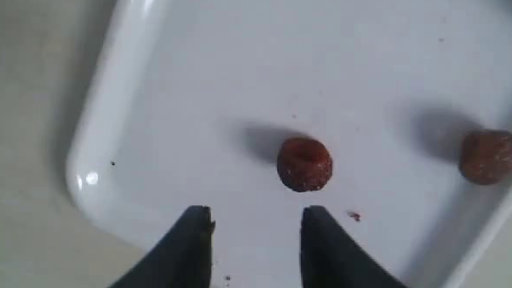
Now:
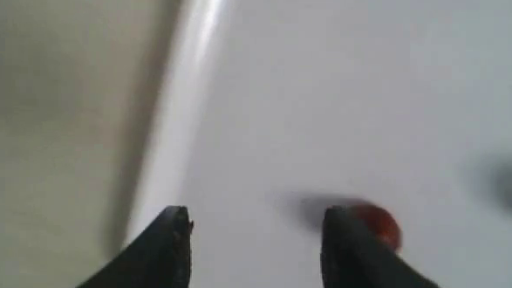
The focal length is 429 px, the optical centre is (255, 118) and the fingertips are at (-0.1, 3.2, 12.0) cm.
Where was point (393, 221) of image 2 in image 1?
[327, 152]
